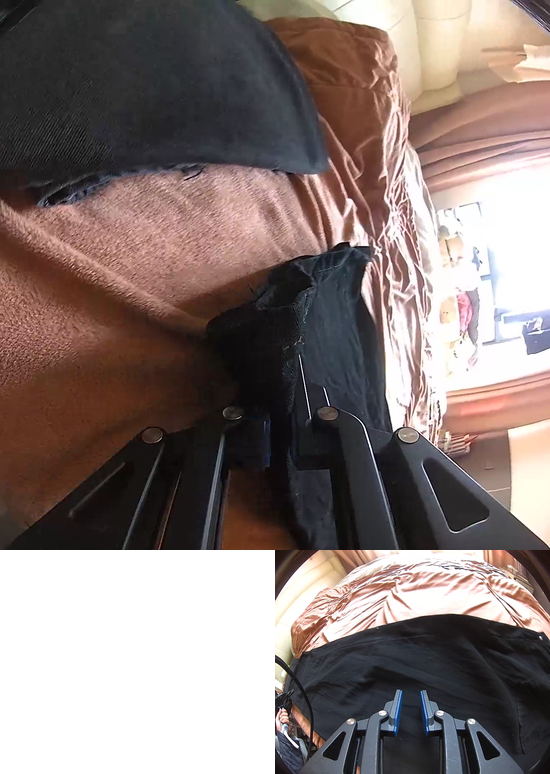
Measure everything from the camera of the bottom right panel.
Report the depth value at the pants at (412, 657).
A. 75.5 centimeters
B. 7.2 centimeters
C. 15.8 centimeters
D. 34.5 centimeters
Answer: C.
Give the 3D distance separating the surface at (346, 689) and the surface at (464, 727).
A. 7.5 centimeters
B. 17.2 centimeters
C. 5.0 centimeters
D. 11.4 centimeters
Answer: B.
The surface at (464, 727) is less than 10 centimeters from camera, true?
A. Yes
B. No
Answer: A.
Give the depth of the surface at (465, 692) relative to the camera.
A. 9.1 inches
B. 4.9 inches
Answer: B.
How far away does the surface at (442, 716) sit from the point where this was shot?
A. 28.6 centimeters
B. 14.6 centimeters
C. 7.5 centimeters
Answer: C.
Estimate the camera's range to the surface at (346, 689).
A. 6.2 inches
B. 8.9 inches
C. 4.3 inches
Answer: A.
